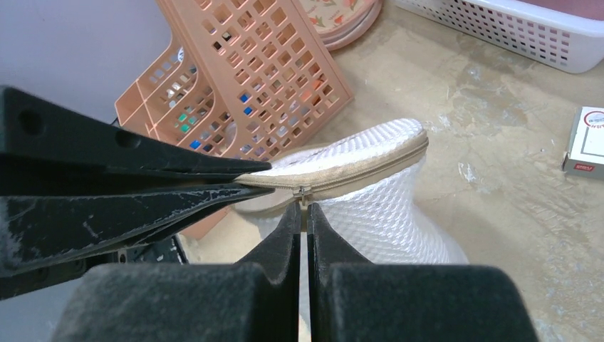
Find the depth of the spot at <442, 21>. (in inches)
Roughly 16.0 in.
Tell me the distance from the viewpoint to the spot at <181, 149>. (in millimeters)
Roughly 139 mm from the viewpoint.
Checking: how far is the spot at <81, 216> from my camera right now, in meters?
0.103 m from the camera.
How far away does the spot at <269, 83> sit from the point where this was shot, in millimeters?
Its depth is about 351 mm.
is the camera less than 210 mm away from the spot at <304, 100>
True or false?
false
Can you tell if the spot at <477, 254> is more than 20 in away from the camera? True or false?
false
